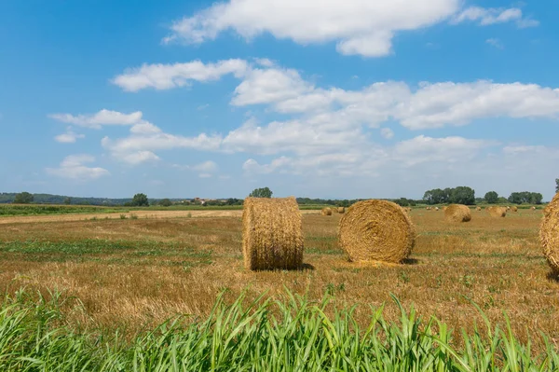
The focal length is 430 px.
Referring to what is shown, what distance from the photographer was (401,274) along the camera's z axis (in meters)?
11.2

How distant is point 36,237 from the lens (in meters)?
23.9

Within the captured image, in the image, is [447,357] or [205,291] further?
[205,291]

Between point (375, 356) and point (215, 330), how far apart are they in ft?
3.54

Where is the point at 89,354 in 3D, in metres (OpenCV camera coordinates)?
(-1.50, 1.34, 3.38)

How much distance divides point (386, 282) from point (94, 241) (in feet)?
55.5

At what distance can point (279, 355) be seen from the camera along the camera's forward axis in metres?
2.83

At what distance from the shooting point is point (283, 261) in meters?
12.9

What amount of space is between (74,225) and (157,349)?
34887 mm

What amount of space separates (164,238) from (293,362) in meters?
23.5

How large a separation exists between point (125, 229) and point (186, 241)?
350 inches

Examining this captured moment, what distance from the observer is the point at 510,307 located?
784 centimetres

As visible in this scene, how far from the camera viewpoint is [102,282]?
31.7ft

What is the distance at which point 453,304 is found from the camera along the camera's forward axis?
7.93m

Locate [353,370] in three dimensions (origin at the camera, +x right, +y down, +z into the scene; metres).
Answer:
(0.46, 1.15, 2.67)

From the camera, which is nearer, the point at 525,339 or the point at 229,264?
the point at 525,339

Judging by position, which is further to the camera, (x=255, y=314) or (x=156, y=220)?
(x=156, y=220)

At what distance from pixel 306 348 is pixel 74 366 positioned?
1.75 metres

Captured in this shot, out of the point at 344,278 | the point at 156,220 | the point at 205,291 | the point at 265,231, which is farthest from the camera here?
the point at 156,220

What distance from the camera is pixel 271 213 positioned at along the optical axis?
1320cm

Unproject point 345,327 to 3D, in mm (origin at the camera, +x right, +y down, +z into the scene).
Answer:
(486, 1048, 3154)

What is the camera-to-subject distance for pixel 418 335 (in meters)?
2.95

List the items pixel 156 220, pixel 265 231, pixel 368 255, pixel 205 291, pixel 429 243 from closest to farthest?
pixel 205 291 < pixel 265 231 < pixel 368 255 < pixel 429 243 < pixel 156 220
